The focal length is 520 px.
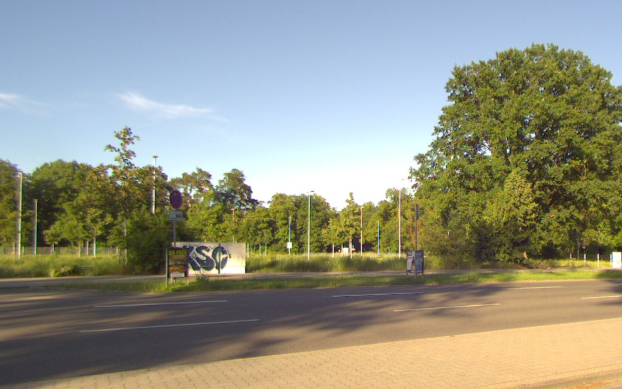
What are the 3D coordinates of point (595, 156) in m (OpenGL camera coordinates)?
(23.70, 3.19, -40.54)

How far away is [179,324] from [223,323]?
71 cm

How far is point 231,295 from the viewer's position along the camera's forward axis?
13.5 m

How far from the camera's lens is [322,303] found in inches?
458

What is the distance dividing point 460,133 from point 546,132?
10.9 m

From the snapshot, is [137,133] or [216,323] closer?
[216,323]

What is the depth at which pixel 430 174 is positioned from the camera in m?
52.3

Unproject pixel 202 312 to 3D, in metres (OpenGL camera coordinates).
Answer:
(-2.09, -2.23, -10.43)

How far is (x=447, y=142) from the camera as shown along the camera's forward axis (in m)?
54.8

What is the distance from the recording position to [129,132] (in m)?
25.0

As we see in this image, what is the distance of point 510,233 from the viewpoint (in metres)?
31.7

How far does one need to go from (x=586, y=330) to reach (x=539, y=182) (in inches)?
1670

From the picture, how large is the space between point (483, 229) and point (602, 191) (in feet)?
57.2

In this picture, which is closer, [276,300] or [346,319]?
[346,319]

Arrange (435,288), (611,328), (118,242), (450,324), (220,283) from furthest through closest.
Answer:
(118,242)
(220,283)
(435,288)
(450,324)
(611,328)

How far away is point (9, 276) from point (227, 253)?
8.24 m

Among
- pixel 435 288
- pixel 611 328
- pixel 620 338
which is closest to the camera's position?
pixel 620 338

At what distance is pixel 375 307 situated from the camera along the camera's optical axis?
10901mm

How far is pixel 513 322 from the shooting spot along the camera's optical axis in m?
8.61

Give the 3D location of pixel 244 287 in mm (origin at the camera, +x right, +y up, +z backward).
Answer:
(-2022, -2796, -16570)

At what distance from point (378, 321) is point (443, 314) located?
1557 mm

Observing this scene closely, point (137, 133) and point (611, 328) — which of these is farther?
point (137, 133)

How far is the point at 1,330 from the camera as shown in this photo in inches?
346
